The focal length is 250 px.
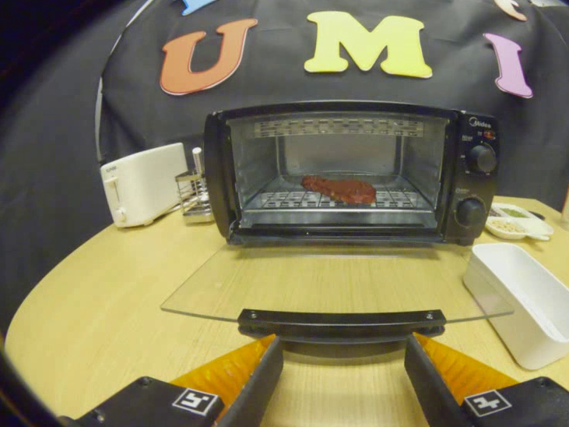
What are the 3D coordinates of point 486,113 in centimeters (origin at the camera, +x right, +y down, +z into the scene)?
(53.8, -36.9, 51.1)

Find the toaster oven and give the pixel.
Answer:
(353,172)

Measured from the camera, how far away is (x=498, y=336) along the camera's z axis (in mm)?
134

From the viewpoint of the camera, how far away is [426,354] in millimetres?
93

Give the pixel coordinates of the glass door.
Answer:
(325, 281)

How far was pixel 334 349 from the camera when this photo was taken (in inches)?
5.27

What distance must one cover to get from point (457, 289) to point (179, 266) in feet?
1.073

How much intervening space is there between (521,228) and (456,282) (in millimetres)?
233

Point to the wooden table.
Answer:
(100,309)

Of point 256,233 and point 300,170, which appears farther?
point 300,170

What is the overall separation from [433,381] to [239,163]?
308 millimetres

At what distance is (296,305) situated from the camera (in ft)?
0.700

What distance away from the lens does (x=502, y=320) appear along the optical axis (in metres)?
0.134

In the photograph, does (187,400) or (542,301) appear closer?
(187,400)

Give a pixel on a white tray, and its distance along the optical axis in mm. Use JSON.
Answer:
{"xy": [533, 300], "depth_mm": 144}

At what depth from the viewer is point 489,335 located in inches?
5.46

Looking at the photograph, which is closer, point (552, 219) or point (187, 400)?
point (187, 400)

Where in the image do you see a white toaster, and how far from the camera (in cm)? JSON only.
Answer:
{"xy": [144, 184], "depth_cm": 47.1}

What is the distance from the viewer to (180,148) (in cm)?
58.7

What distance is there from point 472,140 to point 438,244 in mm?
159

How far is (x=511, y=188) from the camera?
1.859 feet

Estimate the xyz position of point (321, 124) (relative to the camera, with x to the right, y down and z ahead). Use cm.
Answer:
(4.0, -13.0, 30.2)
